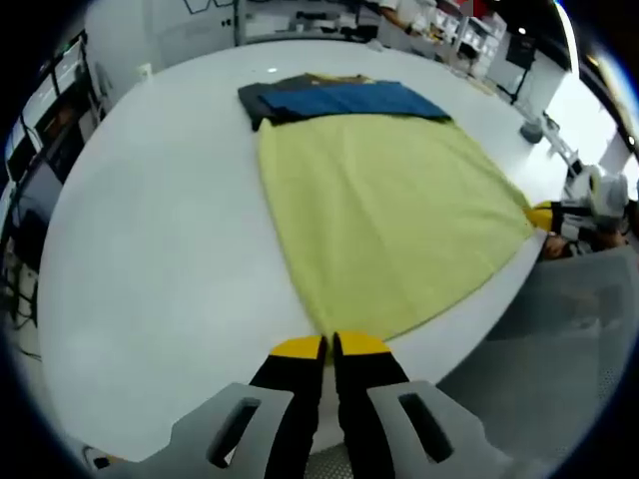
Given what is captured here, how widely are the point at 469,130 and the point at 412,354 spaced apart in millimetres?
430

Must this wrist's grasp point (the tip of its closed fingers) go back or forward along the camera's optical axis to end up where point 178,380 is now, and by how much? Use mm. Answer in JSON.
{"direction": "back", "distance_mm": 31}

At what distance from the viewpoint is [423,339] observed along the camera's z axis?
12.5cm

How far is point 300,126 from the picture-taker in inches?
8.85

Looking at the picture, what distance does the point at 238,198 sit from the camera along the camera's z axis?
0.17m

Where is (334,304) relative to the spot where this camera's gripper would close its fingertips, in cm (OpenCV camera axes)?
(1.0, -0.8, 0.9)

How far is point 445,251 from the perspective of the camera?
0.527ft

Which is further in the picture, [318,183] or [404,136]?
[404,136]

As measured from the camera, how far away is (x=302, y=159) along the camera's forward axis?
19.5 centimetres

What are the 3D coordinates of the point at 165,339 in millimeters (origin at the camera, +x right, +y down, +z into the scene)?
(-113, 72, 106)

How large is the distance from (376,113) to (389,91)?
0.12 meters

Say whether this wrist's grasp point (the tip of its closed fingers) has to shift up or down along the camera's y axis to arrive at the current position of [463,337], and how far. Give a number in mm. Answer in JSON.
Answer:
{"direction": "down", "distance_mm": 27}

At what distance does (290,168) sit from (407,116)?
0.750 feet

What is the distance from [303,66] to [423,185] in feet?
1.41

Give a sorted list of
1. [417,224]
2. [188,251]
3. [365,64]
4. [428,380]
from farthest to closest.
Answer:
[365,64]
[417,224]
[188,251]
[428,380]

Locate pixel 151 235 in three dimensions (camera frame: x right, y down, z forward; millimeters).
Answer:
(-154, -3, 143)

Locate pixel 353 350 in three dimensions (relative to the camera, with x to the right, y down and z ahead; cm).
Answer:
(1.4, 5.2, 8.8)

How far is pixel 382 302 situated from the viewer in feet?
0.45

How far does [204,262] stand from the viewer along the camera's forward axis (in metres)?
0.14

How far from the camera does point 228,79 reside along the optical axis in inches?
12.79

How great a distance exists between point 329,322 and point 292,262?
0.158ft

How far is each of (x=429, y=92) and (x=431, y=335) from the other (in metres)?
0.56

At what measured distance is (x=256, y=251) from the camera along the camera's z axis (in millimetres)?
147

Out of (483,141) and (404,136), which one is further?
(483,141)

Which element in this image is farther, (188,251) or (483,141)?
(483,141)

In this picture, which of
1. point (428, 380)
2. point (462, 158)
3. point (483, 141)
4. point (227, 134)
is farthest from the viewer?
point (483, 141)

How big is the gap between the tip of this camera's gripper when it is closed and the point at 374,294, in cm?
4.2
